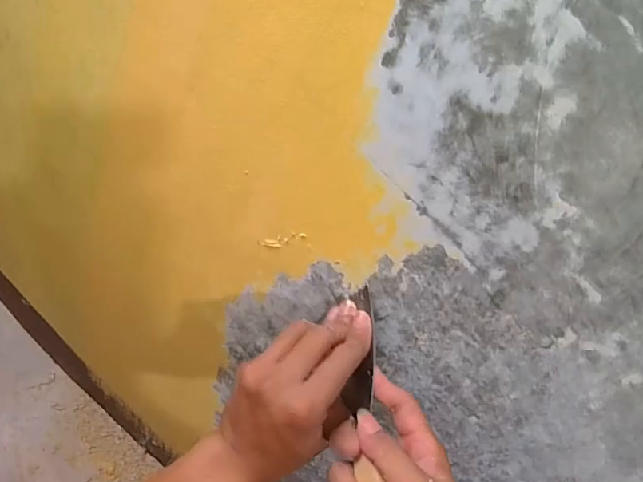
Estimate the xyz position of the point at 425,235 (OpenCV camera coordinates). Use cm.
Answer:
(6.6, -0.4, 30.9)

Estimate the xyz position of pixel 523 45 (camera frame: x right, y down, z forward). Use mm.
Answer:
(107, -100, 224)

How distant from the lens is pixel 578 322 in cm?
28.1

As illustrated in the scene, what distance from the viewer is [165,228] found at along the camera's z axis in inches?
17.00

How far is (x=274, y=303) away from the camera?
40.8 centimetres

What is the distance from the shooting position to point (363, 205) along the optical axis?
32.1cm

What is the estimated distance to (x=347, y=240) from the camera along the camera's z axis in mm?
340

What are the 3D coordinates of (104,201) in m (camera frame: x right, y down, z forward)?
(-0.216, -0.042, 0.459)

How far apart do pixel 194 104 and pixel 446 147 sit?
0.184 meters

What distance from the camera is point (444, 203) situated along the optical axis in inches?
11.48

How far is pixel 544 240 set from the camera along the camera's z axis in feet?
0.884

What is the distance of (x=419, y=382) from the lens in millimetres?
369

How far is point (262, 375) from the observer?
30.5 centimetres
